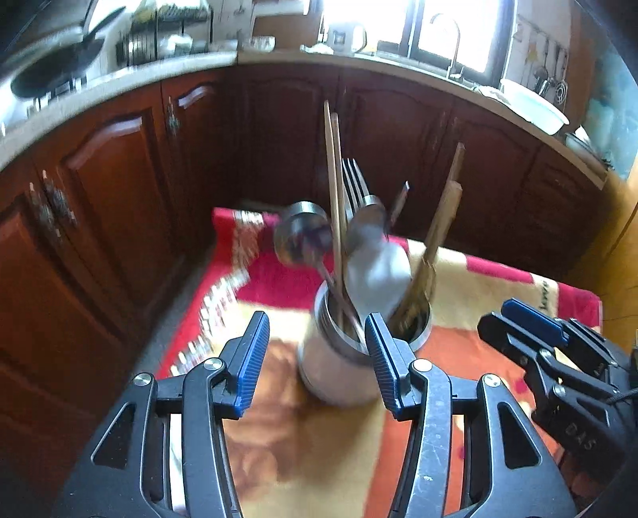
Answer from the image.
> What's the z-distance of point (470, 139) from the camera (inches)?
Roughly 27.2in.
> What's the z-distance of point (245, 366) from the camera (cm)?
About 8.0cm.
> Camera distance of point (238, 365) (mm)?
The depth is 80mm.
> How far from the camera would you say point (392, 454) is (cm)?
18.7cm.
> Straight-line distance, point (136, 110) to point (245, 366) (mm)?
Around 664mm, point to point.
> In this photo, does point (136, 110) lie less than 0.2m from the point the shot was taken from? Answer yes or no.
No.
